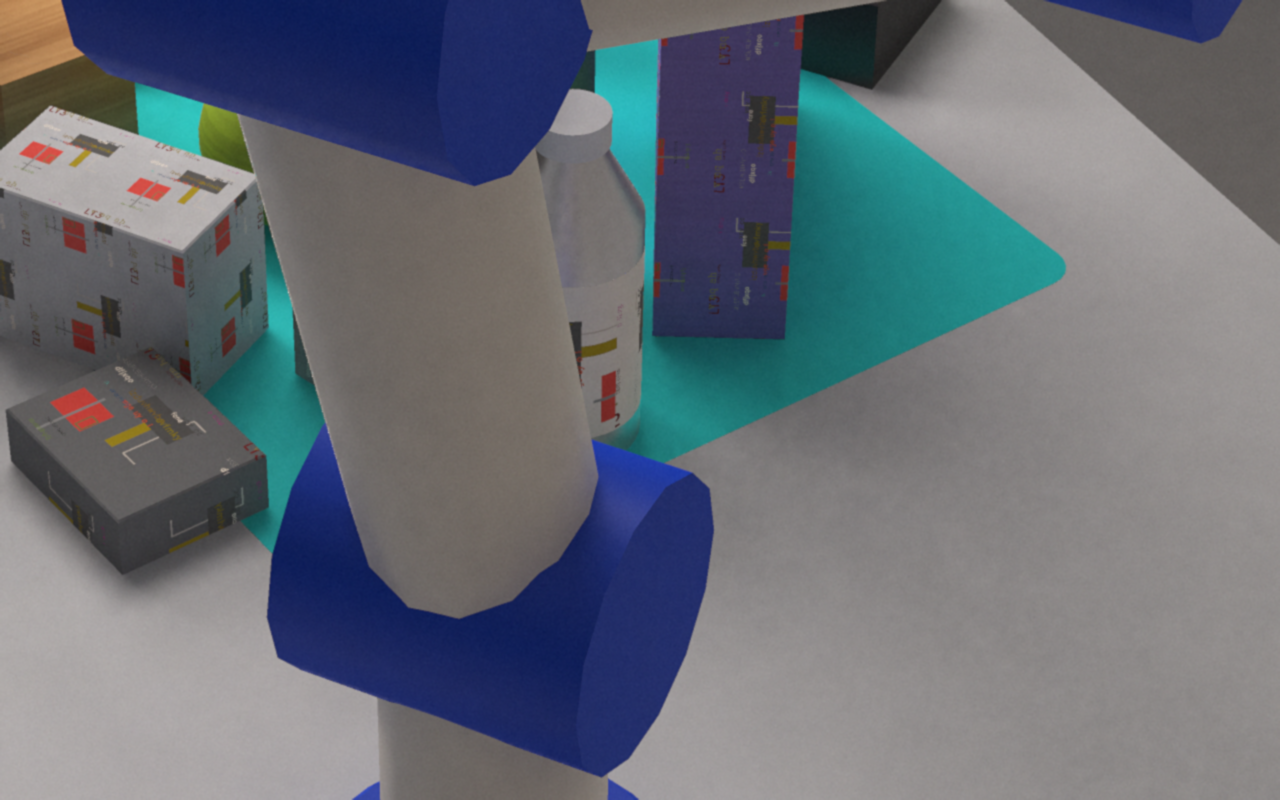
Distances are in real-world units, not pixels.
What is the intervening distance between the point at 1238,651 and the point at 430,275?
521 millimetres

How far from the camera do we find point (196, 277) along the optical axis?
1.519 m

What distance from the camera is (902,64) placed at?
68.91 inches

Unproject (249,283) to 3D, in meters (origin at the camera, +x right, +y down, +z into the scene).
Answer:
(-0.158, -0.047, 1.562)

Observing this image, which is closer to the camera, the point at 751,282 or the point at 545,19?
the point at 545,19

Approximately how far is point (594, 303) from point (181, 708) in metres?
0.221

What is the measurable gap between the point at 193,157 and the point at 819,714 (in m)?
0.349

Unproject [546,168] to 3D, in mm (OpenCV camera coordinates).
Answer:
(-35, -87, 1456)

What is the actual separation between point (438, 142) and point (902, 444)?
0.625 metres

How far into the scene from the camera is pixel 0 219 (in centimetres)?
154.1

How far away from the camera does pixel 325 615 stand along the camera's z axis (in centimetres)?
119.2

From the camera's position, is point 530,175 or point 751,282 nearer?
point 530,175

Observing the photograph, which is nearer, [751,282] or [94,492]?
[94,492]

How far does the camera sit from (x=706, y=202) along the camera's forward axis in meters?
1.548

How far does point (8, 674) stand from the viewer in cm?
143.0

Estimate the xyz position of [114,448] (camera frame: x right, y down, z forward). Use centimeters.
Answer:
(-20.2, 1.9, 148.8)

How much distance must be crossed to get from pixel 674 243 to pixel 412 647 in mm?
413

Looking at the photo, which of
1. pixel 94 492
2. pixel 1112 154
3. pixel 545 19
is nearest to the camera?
pixel 545 19

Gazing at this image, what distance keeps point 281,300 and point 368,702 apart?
0.244 m

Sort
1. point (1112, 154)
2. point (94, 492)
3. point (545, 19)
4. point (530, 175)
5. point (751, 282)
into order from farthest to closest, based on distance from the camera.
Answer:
point (1112, 154) > point (751, 282) > point (94, 492) > point (530, 175) > point (545, 19)

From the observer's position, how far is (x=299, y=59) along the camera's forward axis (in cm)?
94.3

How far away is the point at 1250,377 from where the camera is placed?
5.188ft

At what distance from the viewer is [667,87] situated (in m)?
1.513
